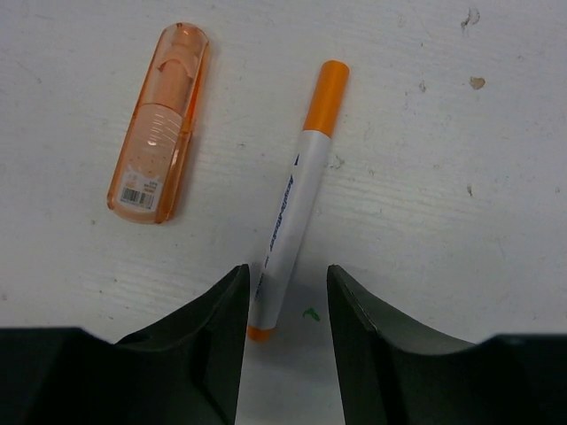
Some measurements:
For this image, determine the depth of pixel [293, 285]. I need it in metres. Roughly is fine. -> Looks like 0.16 metres.
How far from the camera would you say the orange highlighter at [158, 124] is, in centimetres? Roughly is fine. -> I'd say 14 centimetres.
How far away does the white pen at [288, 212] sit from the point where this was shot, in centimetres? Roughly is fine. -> The camera is 15 centimetres from the white pen at [288, 212].
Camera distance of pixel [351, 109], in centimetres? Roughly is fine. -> Close to 15 centimetres.
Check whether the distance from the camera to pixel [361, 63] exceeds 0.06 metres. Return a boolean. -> True
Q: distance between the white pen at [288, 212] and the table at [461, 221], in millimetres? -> Approximately 77 millimetres.
